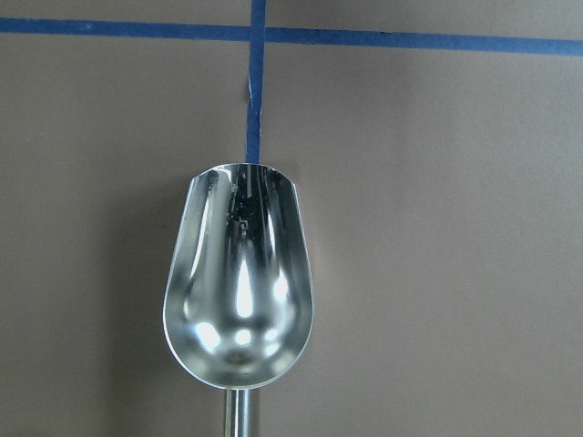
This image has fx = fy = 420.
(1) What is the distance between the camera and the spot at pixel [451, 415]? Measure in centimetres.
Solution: approx. 32 cm
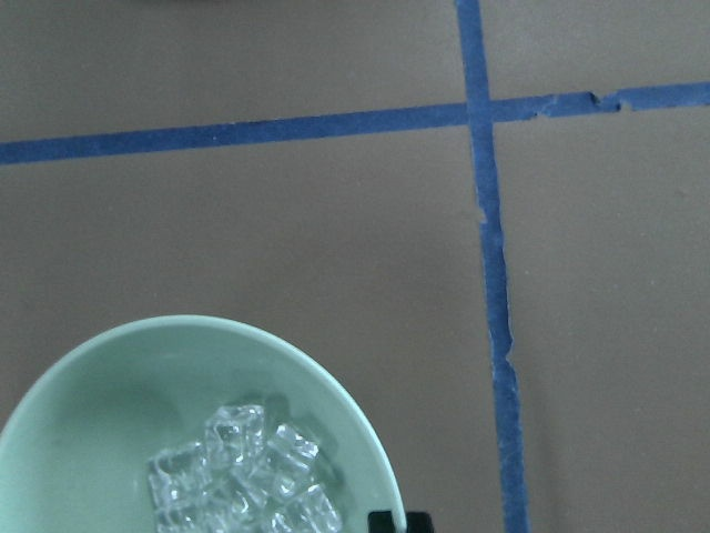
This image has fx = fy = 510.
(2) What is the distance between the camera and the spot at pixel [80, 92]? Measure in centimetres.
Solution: approx. 23 cm
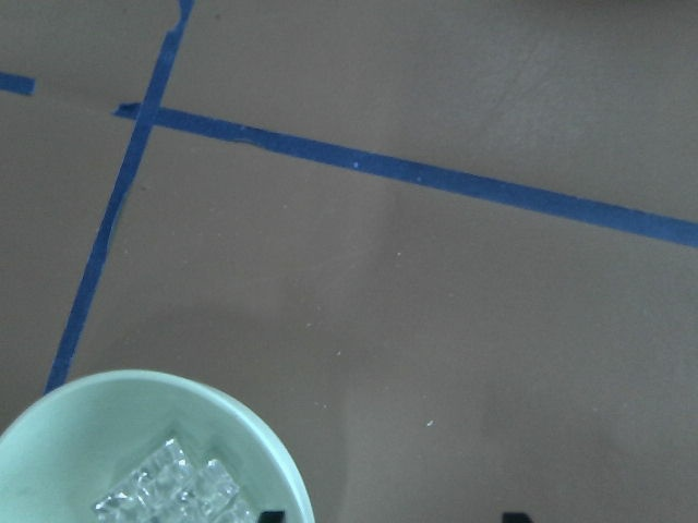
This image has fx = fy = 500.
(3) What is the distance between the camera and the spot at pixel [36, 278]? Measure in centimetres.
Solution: approx. 26 cm
